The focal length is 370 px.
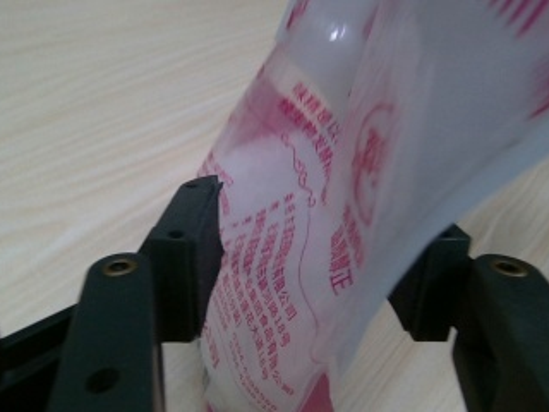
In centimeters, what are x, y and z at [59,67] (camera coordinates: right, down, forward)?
(-16.6, -10.7, 28.3)

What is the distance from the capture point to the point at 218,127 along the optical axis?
269mm

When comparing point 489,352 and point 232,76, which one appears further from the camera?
point 232,76

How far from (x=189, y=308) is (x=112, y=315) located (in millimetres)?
23

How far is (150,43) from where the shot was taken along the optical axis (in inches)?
13.04

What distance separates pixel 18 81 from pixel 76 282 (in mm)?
180

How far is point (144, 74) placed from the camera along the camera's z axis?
29.7cm

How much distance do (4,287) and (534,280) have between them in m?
0.20

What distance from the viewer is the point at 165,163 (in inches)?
9.26

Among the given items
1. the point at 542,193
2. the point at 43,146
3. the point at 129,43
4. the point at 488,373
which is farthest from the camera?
the point at 129,43

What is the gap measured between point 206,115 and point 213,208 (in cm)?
19.4

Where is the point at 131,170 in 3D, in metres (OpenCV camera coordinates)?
(-0.088, -0.022, 0.226)

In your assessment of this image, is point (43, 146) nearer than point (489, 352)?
No

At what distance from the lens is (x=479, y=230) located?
24.5 cm

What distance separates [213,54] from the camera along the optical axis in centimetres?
33.7

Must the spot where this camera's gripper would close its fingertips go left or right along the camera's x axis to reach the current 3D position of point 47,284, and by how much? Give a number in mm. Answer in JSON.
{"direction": "left", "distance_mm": 114}

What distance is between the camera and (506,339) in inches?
2.26

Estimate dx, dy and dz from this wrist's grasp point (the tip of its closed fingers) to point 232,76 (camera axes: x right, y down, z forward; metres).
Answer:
(-0.044, -0.113, 0.206)

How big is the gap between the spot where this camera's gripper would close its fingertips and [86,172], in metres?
0.16

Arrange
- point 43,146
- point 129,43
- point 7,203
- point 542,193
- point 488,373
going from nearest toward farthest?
1. point 488,373
2. point 7,203
3. point 43,146
4. point 542,193
5. point 129,43

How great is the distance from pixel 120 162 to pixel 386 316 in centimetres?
17.8

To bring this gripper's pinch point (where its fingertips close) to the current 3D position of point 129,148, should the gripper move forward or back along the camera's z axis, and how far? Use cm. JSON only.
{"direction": "forward", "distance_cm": 12.7}

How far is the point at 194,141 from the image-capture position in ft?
0.83

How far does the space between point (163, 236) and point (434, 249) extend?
5.7cm

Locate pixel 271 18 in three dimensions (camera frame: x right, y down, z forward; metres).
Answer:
(-0.003, -0.209, 0.412)

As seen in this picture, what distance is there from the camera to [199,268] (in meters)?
0.08

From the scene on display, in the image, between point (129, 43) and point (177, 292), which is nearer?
point (177, 292)
